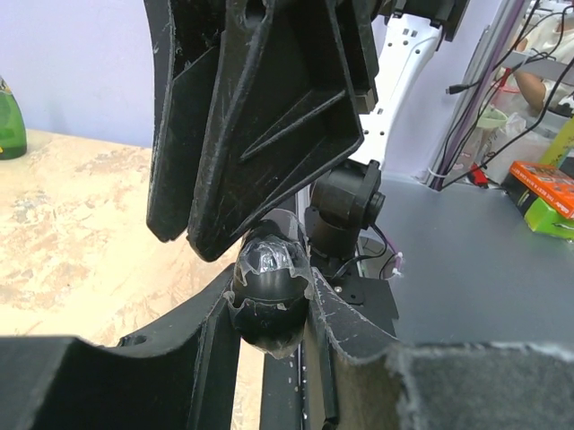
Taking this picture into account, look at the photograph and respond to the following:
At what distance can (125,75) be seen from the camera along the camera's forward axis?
639 mm

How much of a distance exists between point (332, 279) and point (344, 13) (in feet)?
1.192

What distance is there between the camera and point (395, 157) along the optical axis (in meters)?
0.736

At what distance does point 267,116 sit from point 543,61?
2.342ft

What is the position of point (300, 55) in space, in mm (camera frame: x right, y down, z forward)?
(3, -59, 126)

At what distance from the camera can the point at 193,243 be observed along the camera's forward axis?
0.379 ft

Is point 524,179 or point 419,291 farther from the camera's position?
point 524,179

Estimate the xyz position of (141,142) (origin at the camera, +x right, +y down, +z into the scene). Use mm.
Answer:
(-311, -154, 714)

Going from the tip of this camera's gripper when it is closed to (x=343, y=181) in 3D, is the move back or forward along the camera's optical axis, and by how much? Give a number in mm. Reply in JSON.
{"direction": "forward", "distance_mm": 258}

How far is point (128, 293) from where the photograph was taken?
1.293 feet

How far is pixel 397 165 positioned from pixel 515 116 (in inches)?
11.29

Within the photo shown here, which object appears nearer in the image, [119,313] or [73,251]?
[119,313]

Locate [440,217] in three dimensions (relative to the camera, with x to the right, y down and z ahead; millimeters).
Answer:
(275, -1, 647)

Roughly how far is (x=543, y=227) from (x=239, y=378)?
628 millimetres

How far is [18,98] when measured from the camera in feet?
2.182

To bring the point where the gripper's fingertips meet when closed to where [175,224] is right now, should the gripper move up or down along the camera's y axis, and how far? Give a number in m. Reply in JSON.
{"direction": "up", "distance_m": 0.022}

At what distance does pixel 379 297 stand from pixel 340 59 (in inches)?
14.96

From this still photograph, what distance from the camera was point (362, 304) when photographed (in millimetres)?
437

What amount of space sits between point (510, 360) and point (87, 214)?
0.553 metres

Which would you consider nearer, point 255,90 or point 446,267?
point 255,90

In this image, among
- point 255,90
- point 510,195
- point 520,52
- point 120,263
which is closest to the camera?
point 255,90

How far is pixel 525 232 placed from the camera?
657 mm

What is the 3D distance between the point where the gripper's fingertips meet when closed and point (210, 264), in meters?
0.324

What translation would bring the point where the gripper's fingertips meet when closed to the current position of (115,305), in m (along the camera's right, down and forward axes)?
(-0.185, 0.072, 0.230)

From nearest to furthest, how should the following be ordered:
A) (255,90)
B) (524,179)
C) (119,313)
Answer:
(255,90) < (119,313) < (524,179)

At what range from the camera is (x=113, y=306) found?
14.87 inches

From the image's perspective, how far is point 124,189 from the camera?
0.551m
